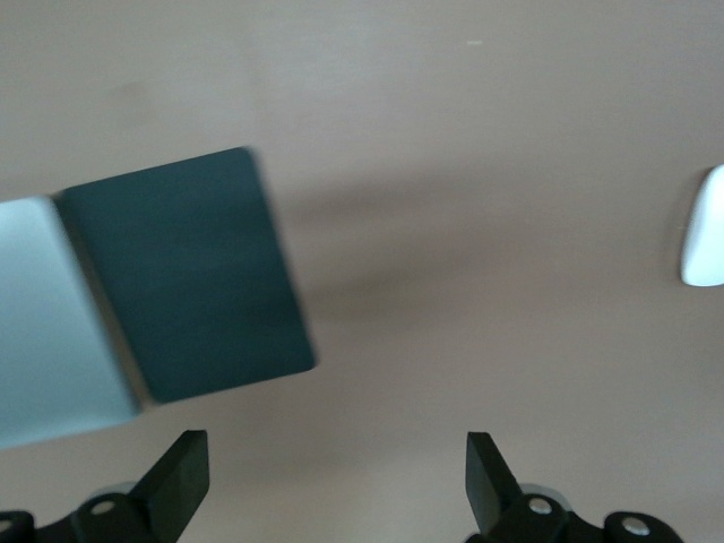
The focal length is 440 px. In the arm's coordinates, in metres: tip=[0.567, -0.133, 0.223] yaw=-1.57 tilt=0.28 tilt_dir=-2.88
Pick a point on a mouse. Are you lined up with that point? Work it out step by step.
Mouse: pixel (704, 226)
Spot straight below the gripper: (333, 255)
Offset right in the image ≈ 0.330 m
Offset up in the image ≈ 0.016 m
Image right, in the arm's axes = (cos(yaw), sin(yaw)) = (cos(-1.57), sin(-1.57)) = (0.001, -1.000)
Image up, in the arm's axes = (-sin(yaw), cos(yaw)) = (1.000, 0.001)
Move = offset right × image right + offset up × image up = 0.330 × (0.001, -1.000) + 0.016 × (1.000, 0.001) = (0.016, -0.330) m
Goal = tip + move = (0.567, -0.133) + (0.016, -0.330) = (0.583, -0.463) m
Distance to move = √(0.016² + (-0.330)²) = 0.330 m
Lined up (within 0.02 m)? 0.330 ≥ 0.02, so no
